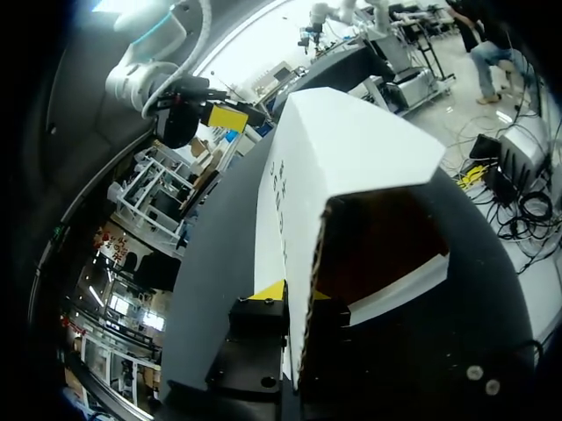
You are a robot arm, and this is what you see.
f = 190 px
Of point (176,146) and point (430,221), is the latter farther from the camera? No
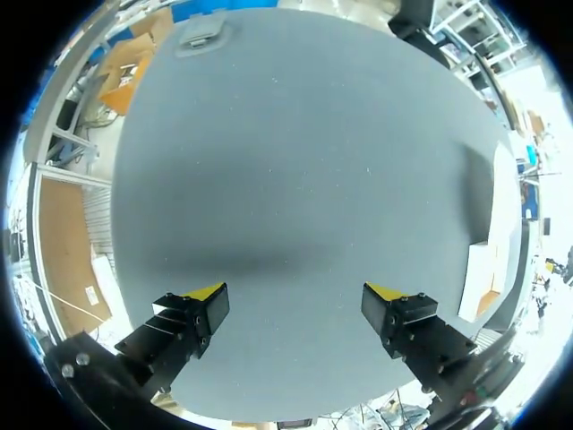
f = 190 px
Of point (422,152) and point (285,344), is the latter farther from the camera? No
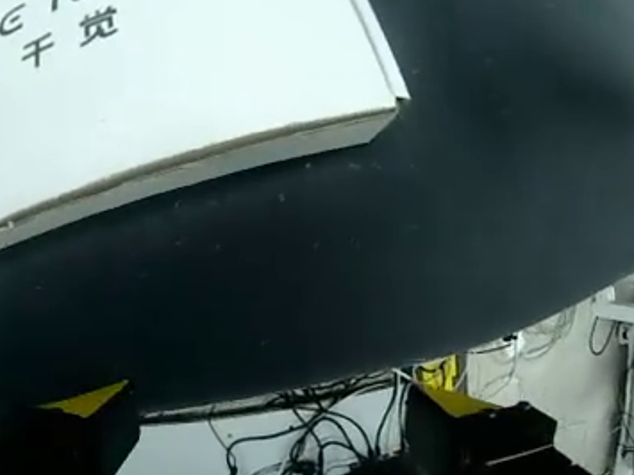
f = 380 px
Of the box located at (149,59) and point (479,29), is the latter farther from the camera? Yes
